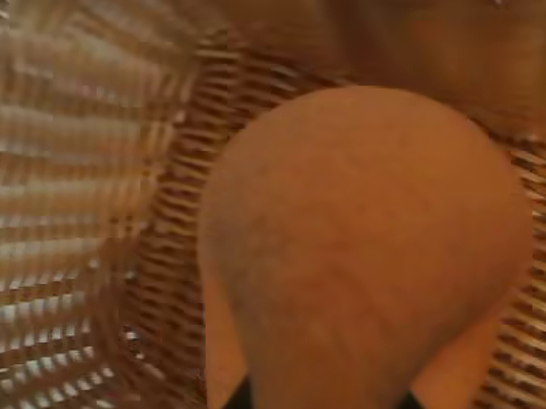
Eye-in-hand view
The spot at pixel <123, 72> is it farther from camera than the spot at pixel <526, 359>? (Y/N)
Y
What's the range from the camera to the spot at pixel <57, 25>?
214 mm
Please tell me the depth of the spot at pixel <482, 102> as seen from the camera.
195 mm
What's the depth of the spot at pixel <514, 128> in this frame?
200 mm
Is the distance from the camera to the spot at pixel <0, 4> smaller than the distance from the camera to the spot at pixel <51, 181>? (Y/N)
Y
